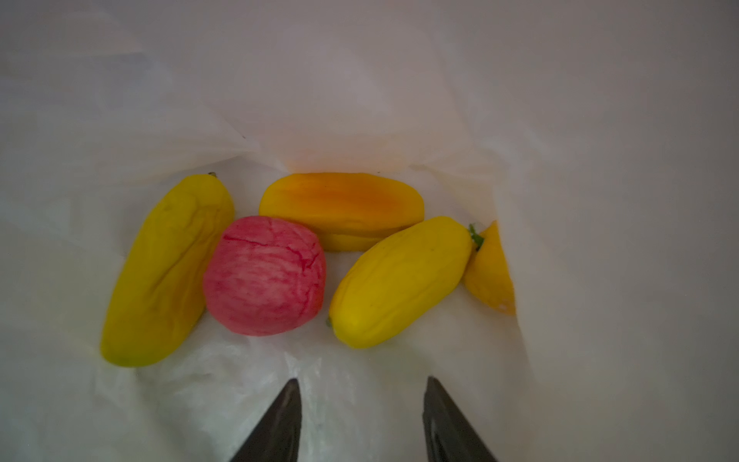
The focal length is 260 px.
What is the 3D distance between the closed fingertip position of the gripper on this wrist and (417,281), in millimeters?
75

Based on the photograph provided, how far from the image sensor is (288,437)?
7.4 centimetres

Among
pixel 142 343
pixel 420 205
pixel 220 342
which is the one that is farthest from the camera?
pixel 420 205

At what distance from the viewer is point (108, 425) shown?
146mm

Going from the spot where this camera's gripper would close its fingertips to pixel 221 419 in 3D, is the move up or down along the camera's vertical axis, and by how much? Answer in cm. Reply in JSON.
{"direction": "down", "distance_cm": 4.6}

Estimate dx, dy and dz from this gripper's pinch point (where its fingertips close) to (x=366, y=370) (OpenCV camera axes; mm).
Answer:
(4, 28, 79)

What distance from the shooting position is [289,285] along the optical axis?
13.8cm

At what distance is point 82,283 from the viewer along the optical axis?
0.18m

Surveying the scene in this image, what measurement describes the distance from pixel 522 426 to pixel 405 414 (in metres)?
0.08

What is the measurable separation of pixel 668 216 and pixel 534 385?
23.7 centimetres

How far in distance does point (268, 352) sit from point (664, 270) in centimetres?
33.9

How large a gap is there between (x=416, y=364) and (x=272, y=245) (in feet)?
0.40

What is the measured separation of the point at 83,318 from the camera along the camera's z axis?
0.17 meters

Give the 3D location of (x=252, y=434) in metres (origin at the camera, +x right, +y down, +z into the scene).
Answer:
(-0.028, 0.046, 0.067)

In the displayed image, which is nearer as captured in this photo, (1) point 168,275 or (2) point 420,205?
(1) point 168,275

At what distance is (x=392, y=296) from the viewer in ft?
0.49

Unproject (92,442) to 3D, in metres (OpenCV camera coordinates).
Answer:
(-0.148, 0.102, 0.142)

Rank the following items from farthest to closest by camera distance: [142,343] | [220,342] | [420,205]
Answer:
[420,205], [220,342], [142,343]

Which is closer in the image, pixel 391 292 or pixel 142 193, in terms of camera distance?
pixel 391 292

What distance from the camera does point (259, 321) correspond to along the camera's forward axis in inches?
5.48

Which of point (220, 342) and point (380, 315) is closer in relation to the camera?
point (380, 315)

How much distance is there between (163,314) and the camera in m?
0.14

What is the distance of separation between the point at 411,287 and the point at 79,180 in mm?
280

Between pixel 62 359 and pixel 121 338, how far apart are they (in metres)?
0.07

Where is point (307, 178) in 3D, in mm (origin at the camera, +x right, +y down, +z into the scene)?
(-41, -46, 192)

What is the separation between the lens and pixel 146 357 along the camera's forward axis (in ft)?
0.47

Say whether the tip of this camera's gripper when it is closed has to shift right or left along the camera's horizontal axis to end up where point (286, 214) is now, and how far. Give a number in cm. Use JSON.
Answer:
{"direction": "left", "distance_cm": 5.0}
